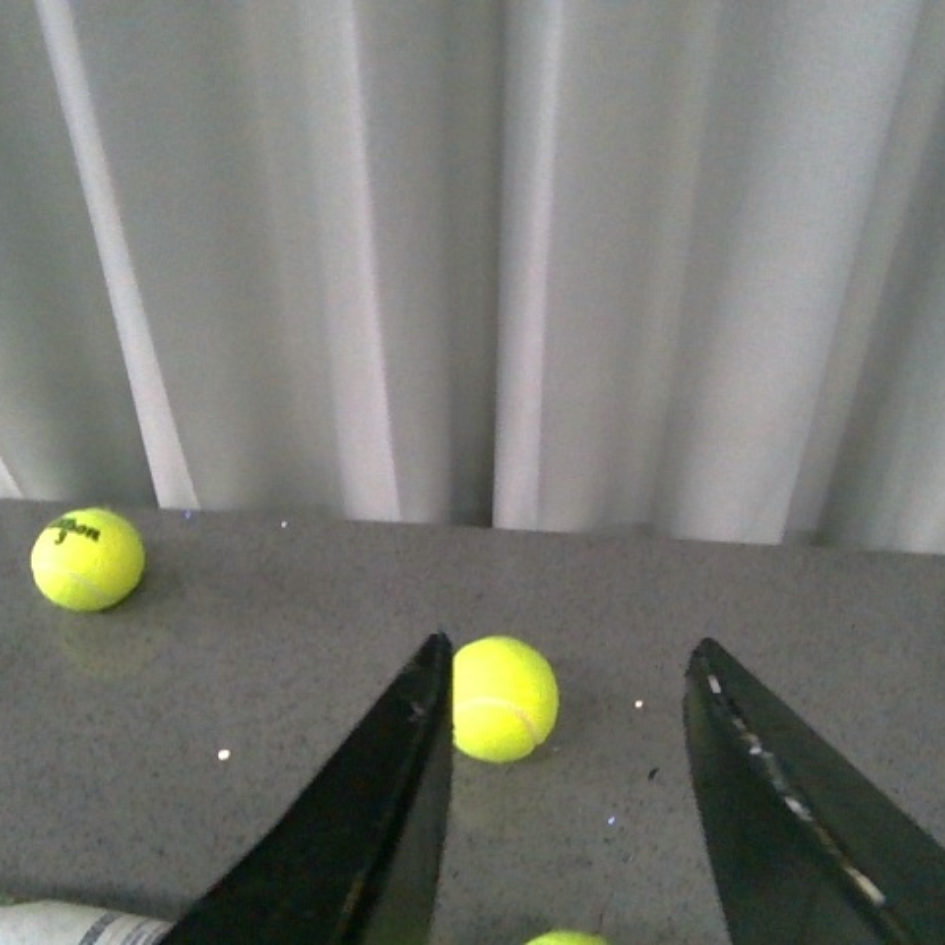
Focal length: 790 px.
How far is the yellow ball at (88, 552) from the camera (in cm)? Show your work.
Physical span ≈ 6.7 cm
Endpoints: (88, 508), (88, 609)
Span in pixels = 609 - 508 = 101 px
Depth = focal length × physical span / span in pixels = 790 × 6.7 / 101 = 52.4 cm
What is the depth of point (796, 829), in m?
0.070
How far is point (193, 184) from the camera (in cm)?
50.4
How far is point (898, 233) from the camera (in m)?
0.514
